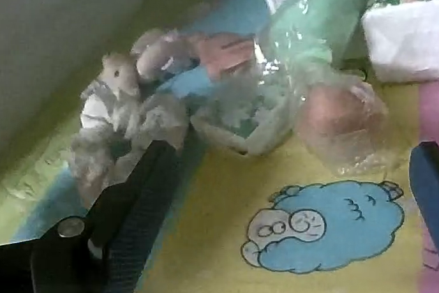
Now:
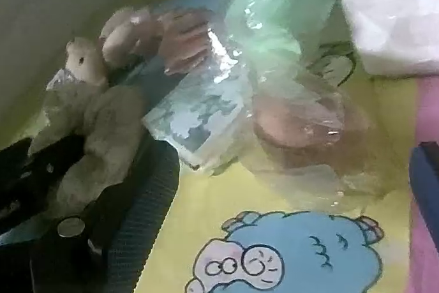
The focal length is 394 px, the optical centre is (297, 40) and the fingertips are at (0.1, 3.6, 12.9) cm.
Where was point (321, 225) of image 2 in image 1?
[353, 190]
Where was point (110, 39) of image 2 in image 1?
[144, 55]
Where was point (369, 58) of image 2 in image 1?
[381, 68]
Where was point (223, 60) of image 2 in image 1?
[265, 68]
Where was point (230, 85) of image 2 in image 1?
[271, 88]
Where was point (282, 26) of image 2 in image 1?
[322, 38]
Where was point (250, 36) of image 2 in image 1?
[295, 45]
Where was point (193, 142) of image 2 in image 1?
[243, 132]
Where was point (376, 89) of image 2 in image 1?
[386, 91]
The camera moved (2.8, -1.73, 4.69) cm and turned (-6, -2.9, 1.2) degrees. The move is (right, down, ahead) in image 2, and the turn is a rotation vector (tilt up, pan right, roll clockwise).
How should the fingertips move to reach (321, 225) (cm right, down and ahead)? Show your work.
Match in image 1: (353, 190)
Lens distortion: significant, but it mostly cancels in the depth
Corrected for the turn = (353, 190) rotated by (6, 2.9, -1.2) degrees = (374, 144)
Parallax in y = 144 - 225 = -81 px
Pixels from centre = 144 - 40 = 104 px
Depth = (focal length × move down - pixels from centre × move ahead) / parallax = (394 × (-1.73) - 104 × 4.69) / (-81) = (-681.62 - 487.76) / (-81) = -1169.38 / (-81) = 14.4 cm
Right of the camera ≈ 1.0 cm
Down from the camera ≈ 7.3 cm
Offset = (right, down, depth) - fingertips = (1.0, 7.3, 14.4) - (0.1, 3.6, 12.9) = (0.9, 3.7, 1.5) cm
Would closing now pinch that exact spot? no
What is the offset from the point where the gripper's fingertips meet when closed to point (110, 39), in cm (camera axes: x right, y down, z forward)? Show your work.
Match in image 1: (144, 55)
Lens distortion: too large to triangulate
Estimated depth ≈ 27.1 cm
Right of the camera ≈ -14.0 cm
Down from the camera ≈ -0.1 cm
Offset = (right, down, depth) - fingertips = (-14.0, -0.1, 27.1) - (0.1, 3.6, 12.9) = (-14.1, -3.7, 14.2) cm
Would closing now pinch that exact spot? no
